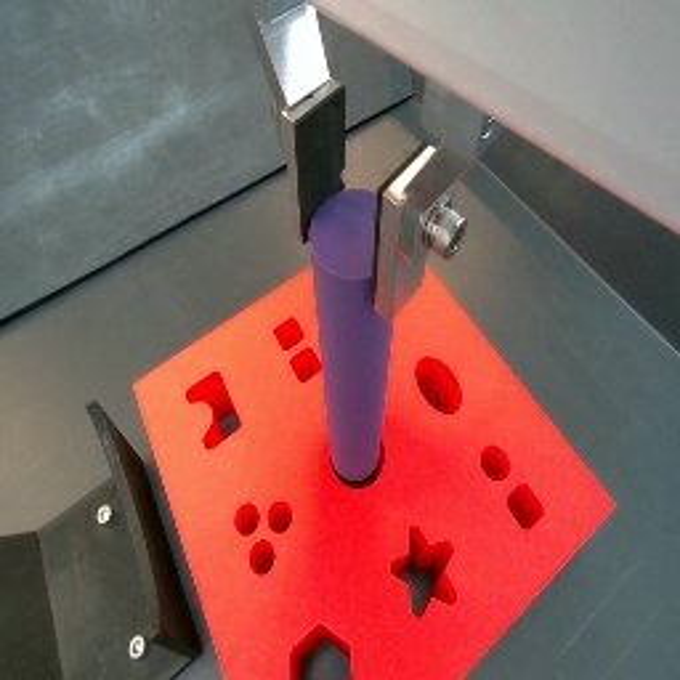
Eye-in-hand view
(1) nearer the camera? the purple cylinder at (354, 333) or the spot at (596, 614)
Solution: purple cylinder at (354, 333)
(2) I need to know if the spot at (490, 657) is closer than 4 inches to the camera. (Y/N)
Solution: N
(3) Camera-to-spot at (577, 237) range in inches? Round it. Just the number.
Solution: 15
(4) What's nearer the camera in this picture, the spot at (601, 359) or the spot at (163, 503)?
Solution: spot at (163, 503)
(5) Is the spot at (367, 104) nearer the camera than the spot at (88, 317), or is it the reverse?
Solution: spot at (88, 317)
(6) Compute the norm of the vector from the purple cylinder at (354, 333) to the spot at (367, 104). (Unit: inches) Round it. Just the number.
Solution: 16
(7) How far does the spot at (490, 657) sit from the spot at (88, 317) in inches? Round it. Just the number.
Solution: 15
